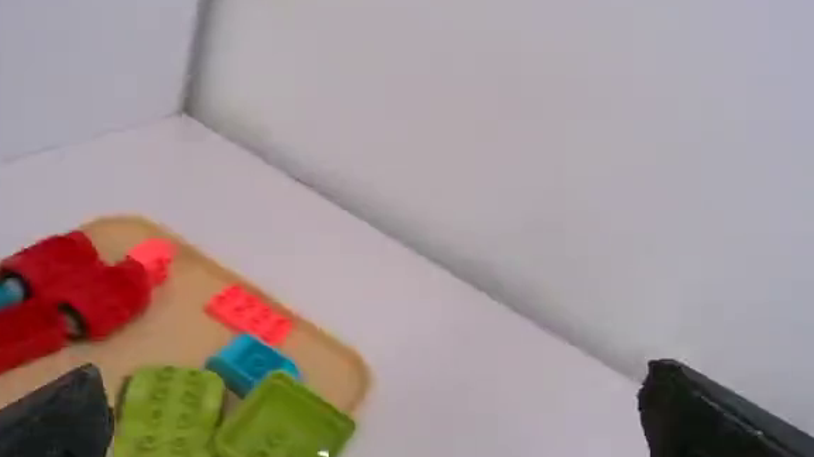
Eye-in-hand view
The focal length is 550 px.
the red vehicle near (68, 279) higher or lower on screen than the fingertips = higher
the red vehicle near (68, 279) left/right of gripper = left
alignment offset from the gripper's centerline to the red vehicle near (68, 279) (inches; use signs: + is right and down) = (-8.3, 5.8)
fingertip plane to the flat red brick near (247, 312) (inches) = 10.9
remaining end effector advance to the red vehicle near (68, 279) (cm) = 24.2
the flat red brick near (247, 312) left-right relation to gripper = left
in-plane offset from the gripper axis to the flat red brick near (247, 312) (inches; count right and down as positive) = (-4.0, 7.9)
